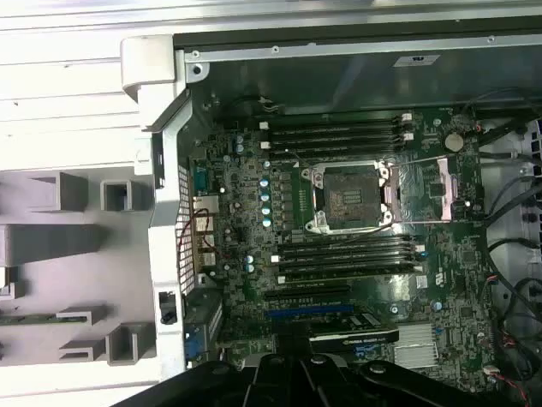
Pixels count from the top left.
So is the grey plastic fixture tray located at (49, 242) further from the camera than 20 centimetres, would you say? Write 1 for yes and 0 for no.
1
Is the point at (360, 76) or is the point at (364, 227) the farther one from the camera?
The point at (364, 227)
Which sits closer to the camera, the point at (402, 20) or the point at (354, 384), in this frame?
The point at (354, 384)
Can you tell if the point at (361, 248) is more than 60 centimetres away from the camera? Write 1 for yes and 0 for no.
0
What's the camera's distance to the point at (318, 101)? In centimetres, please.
33.3 centimetres
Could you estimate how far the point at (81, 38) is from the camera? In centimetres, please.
38.2 centimetres
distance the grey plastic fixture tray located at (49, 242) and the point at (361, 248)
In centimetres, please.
29.1 centimetres
